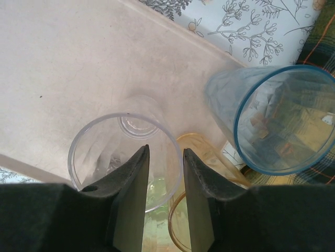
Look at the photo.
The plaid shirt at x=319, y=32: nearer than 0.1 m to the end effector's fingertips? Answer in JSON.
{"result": false}
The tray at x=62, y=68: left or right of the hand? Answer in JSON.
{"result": "left"}
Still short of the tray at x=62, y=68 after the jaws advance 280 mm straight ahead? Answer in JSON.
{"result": false}
